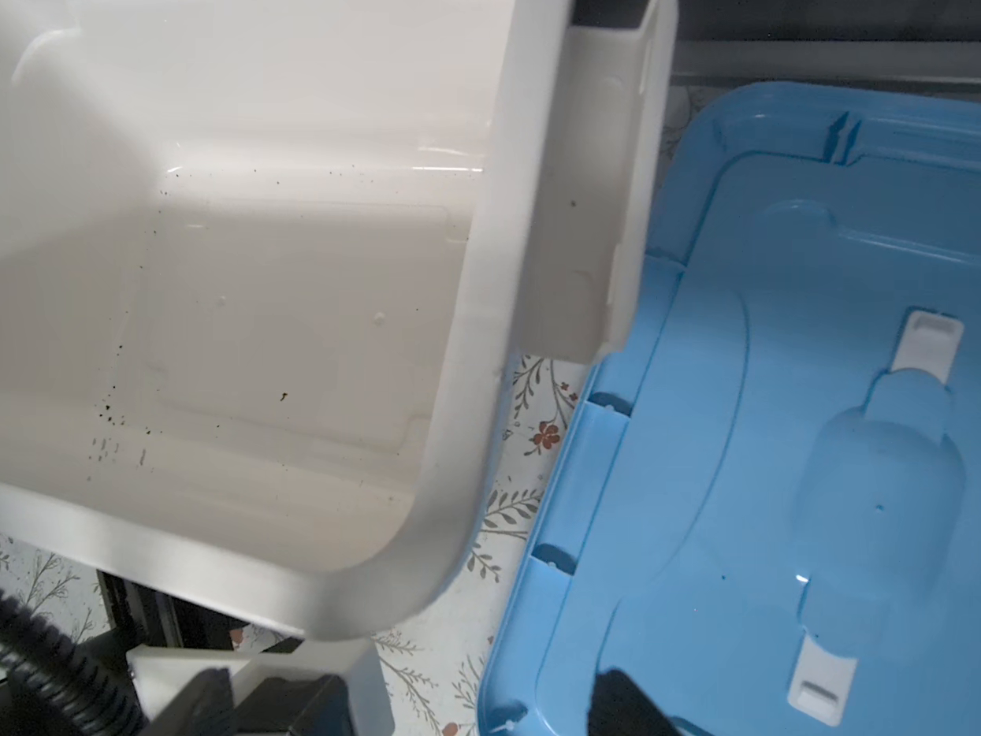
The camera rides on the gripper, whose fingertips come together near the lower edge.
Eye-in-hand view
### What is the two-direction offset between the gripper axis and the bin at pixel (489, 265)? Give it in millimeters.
19 millimeters to the right; 59 millimeters up

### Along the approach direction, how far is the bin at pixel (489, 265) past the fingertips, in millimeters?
around 56 millimeters

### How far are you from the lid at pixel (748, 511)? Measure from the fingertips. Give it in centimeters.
around 20.3 centimeters

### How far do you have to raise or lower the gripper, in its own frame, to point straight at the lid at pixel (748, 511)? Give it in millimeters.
59 millimeters down

